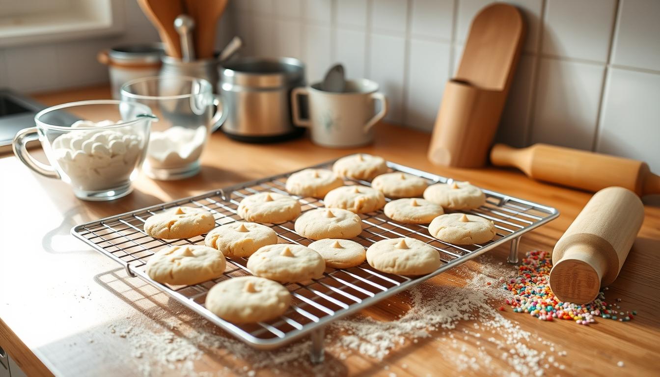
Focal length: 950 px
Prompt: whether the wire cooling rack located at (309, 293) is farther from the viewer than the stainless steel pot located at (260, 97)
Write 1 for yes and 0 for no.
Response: 0

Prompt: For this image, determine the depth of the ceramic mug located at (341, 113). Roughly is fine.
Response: 122 centimetres

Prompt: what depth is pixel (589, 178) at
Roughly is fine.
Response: 104 centimetres

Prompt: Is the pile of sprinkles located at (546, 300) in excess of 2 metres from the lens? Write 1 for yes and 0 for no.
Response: 0

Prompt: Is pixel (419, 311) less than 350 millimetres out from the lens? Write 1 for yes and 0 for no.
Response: 0

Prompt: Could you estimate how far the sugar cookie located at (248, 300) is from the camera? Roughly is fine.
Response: 76 centimetres

